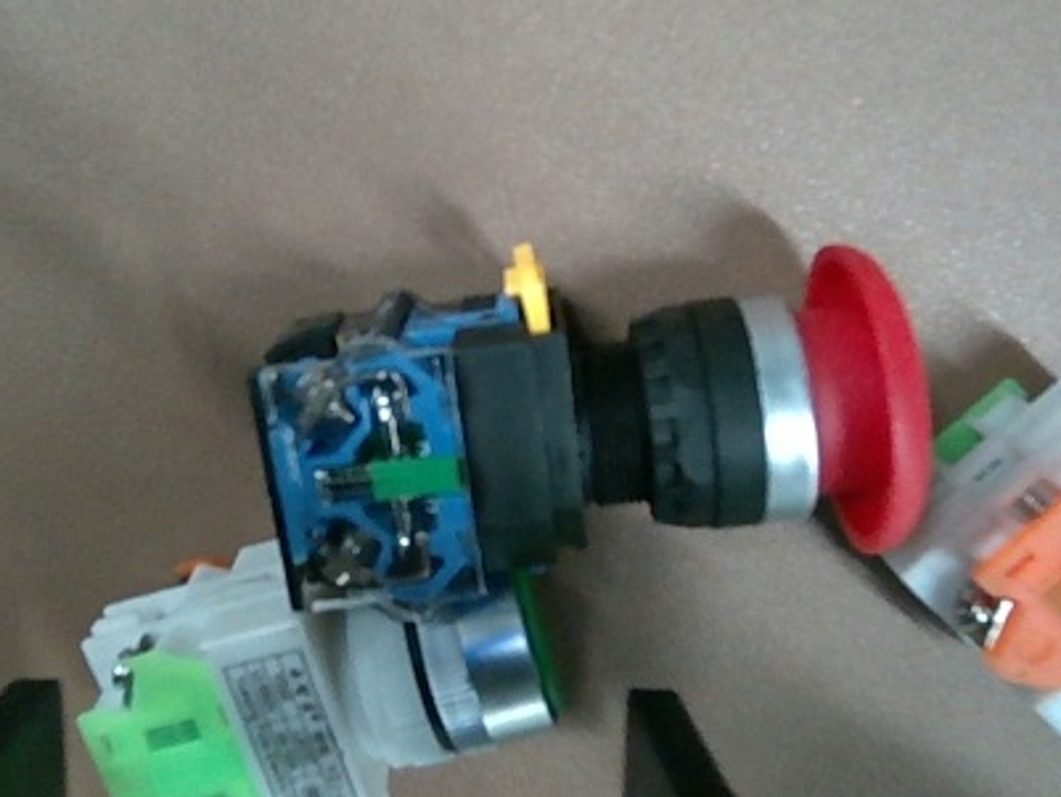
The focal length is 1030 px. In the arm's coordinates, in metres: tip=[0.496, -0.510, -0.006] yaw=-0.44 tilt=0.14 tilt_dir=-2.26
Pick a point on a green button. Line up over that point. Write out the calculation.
Green button: at (324, 716)
Spot straight below the gripper: (346, 754)
Error right in the image ≈ 0.001 m
Error up in the image ≈ 0.025 m
Image right, in the arm's axes = (cos(yaw), sin(yaw)) = (cos(-0.44), sin(-0.44)) = (0.905, -0.426)
Image up, in the arm's axes = (-sin(yaw), cos(yaw)) = (0.426, 0.905)
Move = error right * image right + error up * image up = 0.001 * (0.905, -0.426) + 0.025 * (0.426, 0.905) = (0.012, 0.022) m
Goal = tip + move = (0.496, -0.510) + (0.012, 0.022) = (0.508, -0.488) m
Distance to move = sqrt(0.012^2 + 0.022^2) = 0.025 m
Lined up to begin with (within 0.02 m)? 0.025 >= 0.02, so no
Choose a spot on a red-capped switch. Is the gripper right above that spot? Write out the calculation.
Red-capped switch: at (612, 438)
Spot straight below the gripper: (346, 754)
Error right in the image ≈ 0.038 m
Error up in the image ≈ 0.061 m
Image right, in the arm's axes = (cos(yaw), sin(yaw)) = (cos(-0.44), sin(-0.44)) = (0.905, -0.426)
Image up, in the arm's axes = (-sin(yaw), cos(yaw)) = (0.426, 0.905)
Move = error right * image right + error up * image up = 0.038 * (0.905, -0.426) + 0.061 * (0.426, 0.905) = (0.060, 0.039) m
Goal = tip + move = (0.496, -0.510) + (0.060, 0.039) = (0.556, -0.471) m
Distance to move = sqrt(0.060^2 + 0.039^2) = 0.072 m
Lined up (within 0.02 m)? 0.072 >= 0.02, so no
